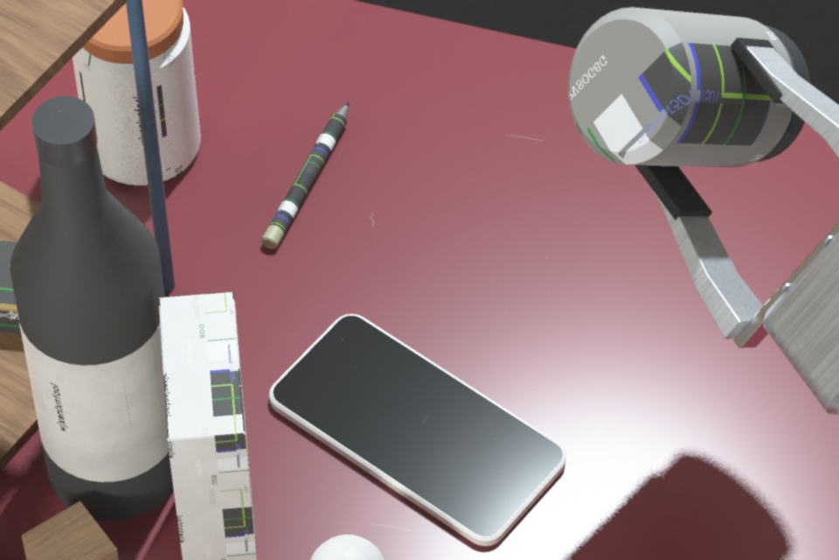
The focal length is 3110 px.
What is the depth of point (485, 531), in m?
1.690
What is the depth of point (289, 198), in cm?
182.3
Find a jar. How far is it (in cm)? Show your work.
Location: (678, 90)
Endpoints: (569, 80), (770, 98)
Size in the image = √((770 − 569)² + (98 − 80)²) = 202 px
True size ≈ 10.1 cm
Distance from the camera = focal length × true size ÷ size in the image = 3110 × 10.1 ÷ 202 = 155.5 cm
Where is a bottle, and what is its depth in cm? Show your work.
Location: (92, 327)
Endpoints: (20, 321), (163, 294)
Size in the image = √((163 − 20)² + (321 − 294)²) = 146 px
True size ≈ 7.4 cm
Distance from the camera = focal length × true size ÷ size in the image = 3110 × 7.4 ÷ 146 = 157.6 cm
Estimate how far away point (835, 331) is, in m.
1.486
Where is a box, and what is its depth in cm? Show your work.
Location: (207, 427)
Endpoints: (167, 432), (245, 425)
Size in the image = √((245 − 167)² + (432 − 425)²) = 78 px
True size ≈ 3.9 cm
Distance from the camera = focal length × true size ÷ size in the image = 3110 × 3.9 ÷ 78 = 155.5 cm
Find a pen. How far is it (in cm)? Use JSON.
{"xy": [305, 178], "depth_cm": 183.2}
